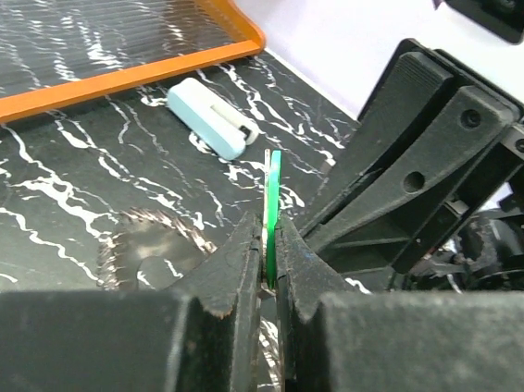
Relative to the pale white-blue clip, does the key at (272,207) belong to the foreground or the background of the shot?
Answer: The foreground
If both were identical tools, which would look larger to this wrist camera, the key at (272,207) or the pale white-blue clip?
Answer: The key
